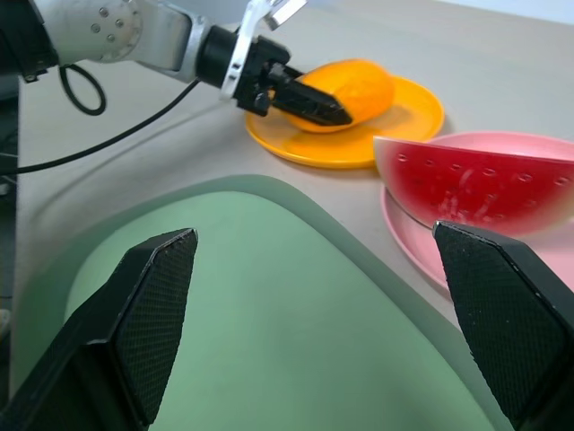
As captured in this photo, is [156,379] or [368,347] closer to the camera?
[156,379]

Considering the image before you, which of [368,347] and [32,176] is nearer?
[368,347]

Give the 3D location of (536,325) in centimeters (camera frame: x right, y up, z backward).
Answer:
(4.6, -2.0, -6.3)

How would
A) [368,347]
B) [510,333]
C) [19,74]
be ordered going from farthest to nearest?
[19,74] > [368,347] > [510,333]

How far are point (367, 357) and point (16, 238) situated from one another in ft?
0.892

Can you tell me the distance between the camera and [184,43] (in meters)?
0.291

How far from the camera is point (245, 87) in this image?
0.309 metres

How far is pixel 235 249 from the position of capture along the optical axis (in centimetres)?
24.6

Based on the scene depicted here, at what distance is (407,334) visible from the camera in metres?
0.188

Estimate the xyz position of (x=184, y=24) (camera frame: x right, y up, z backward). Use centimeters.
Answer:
(-8.0, 15.5, -28.5)

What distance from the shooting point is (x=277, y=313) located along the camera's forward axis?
0.208m

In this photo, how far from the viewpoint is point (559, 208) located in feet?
0.669

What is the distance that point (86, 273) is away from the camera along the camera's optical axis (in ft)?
0.789

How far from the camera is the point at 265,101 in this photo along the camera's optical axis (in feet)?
1.033

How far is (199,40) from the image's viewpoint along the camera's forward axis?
291 mm

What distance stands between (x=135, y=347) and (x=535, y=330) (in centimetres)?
7.2

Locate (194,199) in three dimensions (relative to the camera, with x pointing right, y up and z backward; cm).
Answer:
(-7.2, 1.3, -28.8)

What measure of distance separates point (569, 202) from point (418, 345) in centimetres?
12.0

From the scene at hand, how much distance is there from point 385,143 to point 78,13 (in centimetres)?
22.4

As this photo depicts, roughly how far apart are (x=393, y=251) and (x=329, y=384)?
0.098m

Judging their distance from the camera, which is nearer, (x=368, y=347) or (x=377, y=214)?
(x=368, y=347)

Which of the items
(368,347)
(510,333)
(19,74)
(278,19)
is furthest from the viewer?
(278,19)
